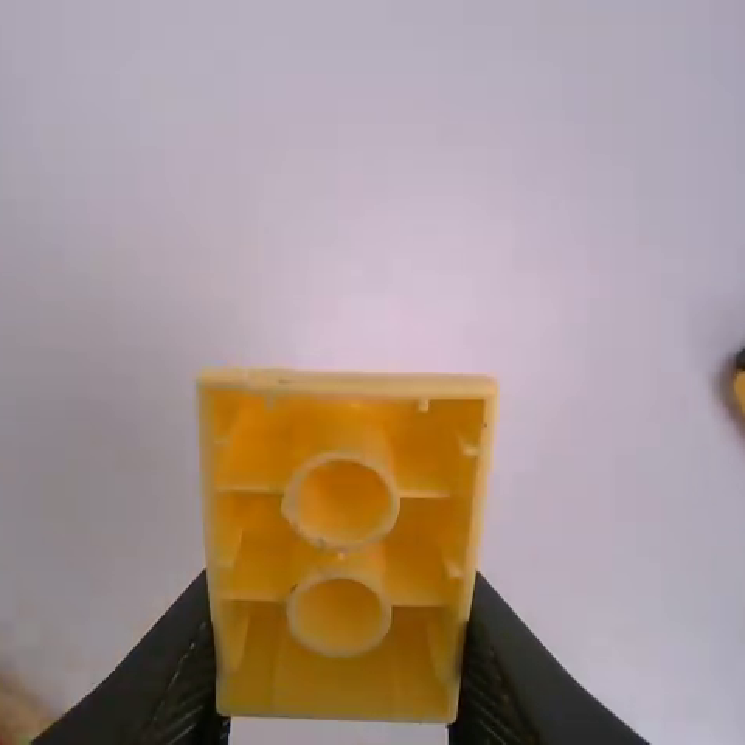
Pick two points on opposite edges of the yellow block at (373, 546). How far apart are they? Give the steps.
Physical size ≈ 3.2 cm
Opposite edges: (207, 542), (477, 550)
Size in the image = √((477 − 207)² + (550 − 542)²) = 270 px
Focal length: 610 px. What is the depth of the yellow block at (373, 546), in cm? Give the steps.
Distance = focal length × physical size / size in the image = 610 × 3.2 / 270 = 7.2 cm
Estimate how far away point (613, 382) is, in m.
0.275
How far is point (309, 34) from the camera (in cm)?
24.9
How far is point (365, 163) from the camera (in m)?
0.255
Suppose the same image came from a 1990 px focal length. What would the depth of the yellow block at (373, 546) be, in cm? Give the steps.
Distance = focal length × physical size / size in the image = 1990 × 3.2 / 270 = 23.6 cm
